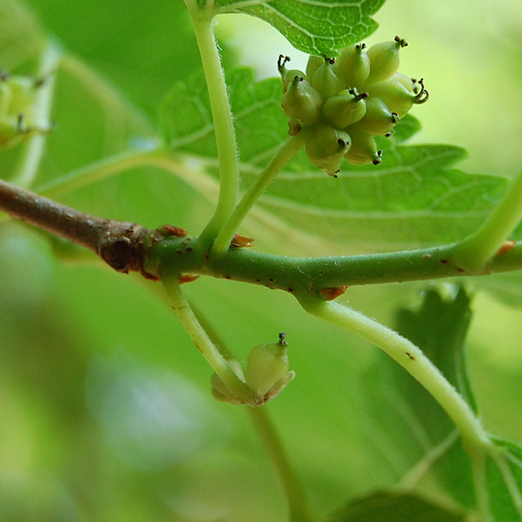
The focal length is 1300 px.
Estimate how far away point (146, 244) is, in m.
0.10
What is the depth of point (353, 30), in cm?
10.4
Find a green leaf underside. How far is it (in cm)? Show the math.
Position in the image: (357, 190)
Edge pixels: (162, 109), (477, 220)
Span in pixels = sqrt((477 - 162)^2 + (220 - 109)^2) = 334 px
Actual span ≈ 3.1 cm
Distance from the camera = focal length * actual span / span in pixels = 1300 * 3.1 / 334 = 12.1 cm
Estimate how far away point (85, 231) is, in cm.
10.7
